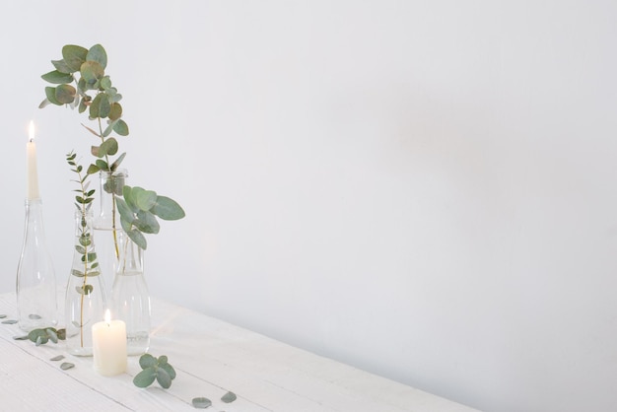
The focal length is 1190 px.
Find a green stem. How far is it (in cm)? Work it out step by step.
Position in the image: (85, 264)
Opposite edges: (81, 173), (83, 345)
Size in pixels = √((83 − 81)² + (345 − 173)²) = 172 px
Physical size ≈ 29.7 cm
Depth = focal length × physical size / size in pixels = 1190 × 29.7 / 172 = 205.5 cm
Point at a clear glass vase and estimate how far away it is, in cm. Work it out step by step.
Position in the image: (84, 289)
Opposite edges: (81, 355), (88, 210)
Size in pixels = √((88 − 81)² + (355 − 210)²) = 145 px
Physical size ≈ 25.1 cm
Depth = focal length × physical size / size in pixels = 1190 × 25.1 / 145 = 206.0 cm
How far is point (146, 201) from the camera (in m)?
1.864
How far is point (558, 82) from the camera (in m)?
1.790
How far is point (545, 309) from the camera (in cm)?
185.2
